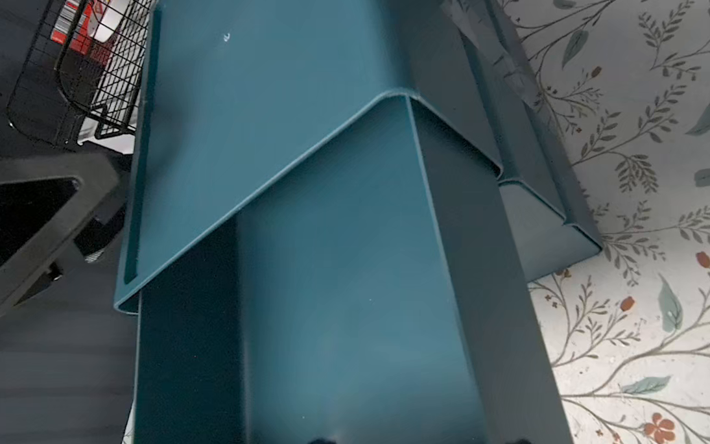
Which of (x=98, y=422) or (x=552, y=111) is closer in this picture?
(x=552, y=111)

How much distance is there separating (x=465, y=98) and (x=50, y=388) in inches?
29.31

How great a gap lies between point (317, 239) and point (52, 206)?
0.117 metres

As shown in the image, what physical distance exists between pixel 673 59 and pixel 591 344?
0.624ft

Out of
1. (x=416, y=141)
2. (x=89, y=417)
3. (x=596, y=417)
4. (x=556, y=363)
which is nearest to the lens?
(x=416, y=141)

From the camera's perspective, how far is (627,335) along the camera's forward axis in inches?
9.89

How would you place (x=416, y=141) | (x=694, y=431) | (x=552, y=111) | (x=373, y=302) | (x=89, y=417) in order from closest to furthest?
(x=416, y=141)
(x=373, y=302)
(x=694, y=431)
(x=552, y=111)
(x=89, y=417)

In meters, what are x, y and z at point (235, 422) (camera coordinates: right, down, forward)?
(-0.057, 0.094, 0.235)

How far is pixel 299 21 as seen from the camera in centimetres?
18.0

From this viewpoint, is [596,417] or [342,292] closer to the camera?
[342,292]

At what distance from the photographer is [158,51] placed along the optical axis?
11.53 inches

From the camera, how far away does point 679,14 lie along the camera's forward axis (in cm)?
26.9

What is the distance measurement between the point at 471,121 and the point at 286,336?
0.448ft

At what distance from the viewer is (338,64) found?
0.506 ft

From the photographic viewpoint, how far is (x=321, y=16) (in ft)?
0.556

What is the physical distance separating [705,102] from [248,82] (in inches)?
10.80

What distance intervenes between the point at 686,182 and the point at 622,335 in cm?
9.9

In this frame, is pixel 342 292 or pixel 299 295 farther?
pixel 299 295

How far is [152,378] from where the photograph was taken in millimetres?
220

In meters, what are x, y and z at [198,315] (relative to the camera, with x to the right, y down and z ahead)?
(-0.078, 0.045, 0.244)

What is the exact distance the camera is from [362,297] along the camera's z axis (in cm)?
19.5

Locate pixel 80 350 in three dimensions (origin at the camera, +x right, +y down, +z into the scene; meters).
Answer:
(-0.387, 0.173, 0.711)

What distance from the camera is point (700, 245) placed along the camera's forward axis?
0.761 ft
